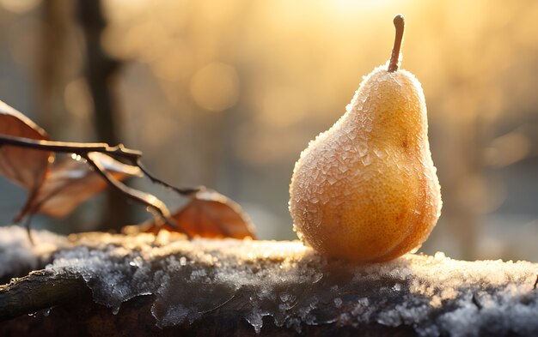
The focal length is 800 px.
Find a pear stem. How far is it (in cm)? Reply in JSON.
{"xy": [397, 43], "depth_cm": 34.1}
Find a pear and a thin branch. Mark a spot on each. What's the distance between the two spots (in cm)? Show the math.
Pear: at (370, 171), depth ~ 32.4 cm
Thin branch: at (136, 195), depth ~ 44.4 cm
Offset in the image plane ~ 11.6 cm
Depth offset = 44.4 - 32.4 = 12.0 cm
Straight-line distance = sqrt(offset in the image plane**2 + depth offset**2) = sqrt(11.6**2 + 12.0**2) = 16.7 cm
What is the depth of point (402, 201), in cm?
32.5
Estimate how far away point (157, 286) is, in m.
0.333
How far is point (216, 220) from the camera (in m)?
0.459
